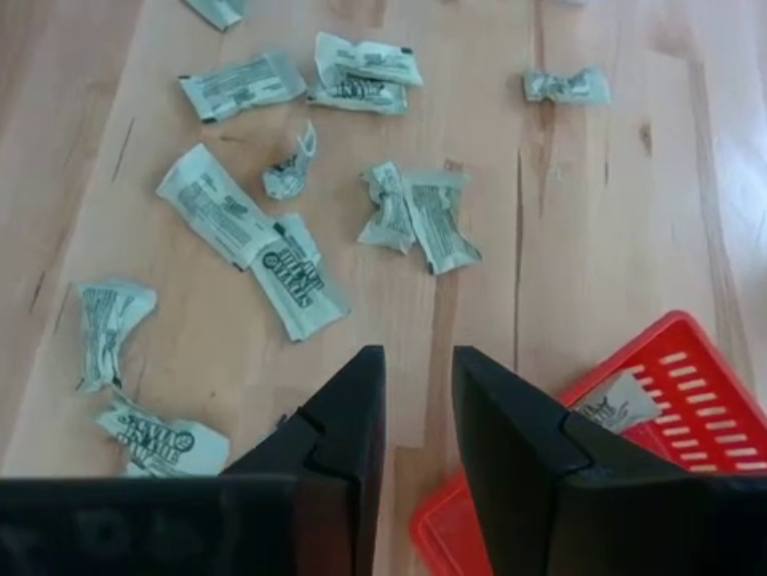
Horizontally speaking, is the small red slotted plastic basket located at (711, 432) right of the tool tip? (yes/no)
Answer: Yes.
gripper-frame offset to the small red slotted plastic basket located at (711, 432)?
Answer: 14.1 centimetres to the right / 9.1 centimetres down / 10.2 centimetres forward.
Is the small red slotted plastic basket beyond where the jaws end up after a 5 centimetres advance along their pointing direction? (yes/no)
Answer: Yes.
